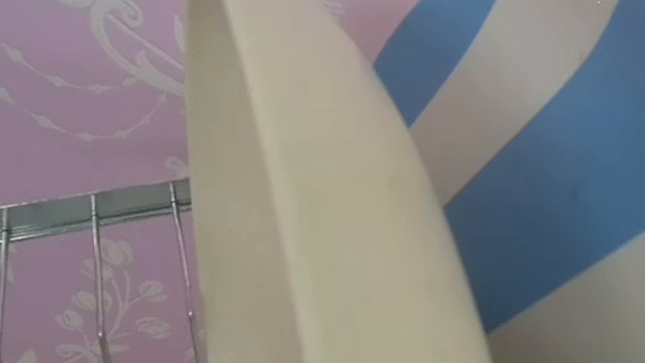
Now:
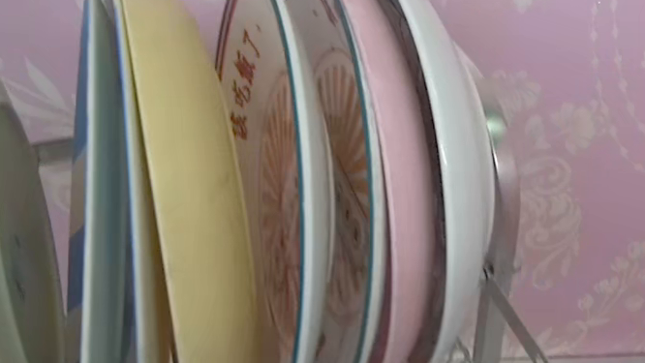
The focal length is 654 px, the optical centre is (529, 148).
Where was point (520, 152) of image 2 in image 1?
out of view
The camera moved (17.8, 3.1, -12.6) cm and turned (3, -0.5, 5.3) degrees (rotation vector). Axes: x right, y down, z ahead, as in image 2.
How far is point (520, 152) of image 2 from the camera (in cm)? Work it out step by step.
In image 1: out of view, so can't triangulate
Estimated depth ~ 57.4 cm
